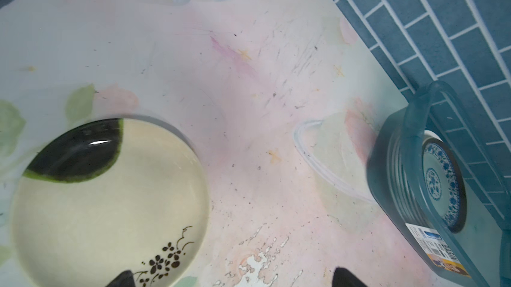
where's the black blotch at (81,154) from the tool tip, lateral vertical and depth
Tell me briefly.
134 mm to the left, 11 mm up and 97 mm forward, relative to the hand.

